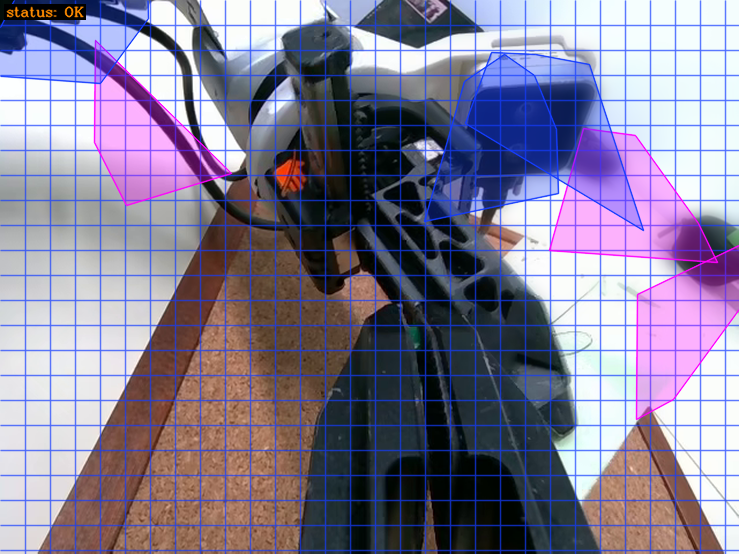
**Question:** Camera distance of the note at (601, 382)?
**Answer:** 0.109 m or so.

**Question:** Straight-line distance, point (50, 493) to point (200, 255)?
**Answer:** ~0.114 m

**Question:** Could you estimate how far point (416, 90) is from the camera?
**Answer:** Around 0.145 m.

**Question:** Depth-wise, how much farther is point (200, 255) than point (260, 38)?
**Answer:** I'd say 0.056 m.

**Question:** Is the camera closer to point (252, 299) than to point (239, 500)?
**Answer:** no

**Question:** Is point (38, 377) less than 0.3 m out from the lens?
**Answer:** yes

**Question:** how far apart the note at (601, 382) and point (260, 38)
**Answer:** 0.158 m or so.

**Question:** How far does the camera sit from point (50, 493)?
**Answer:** Its depth is about 0.139 m.

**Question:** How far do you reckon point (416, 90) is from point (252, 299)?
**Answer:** approx 0.120 m

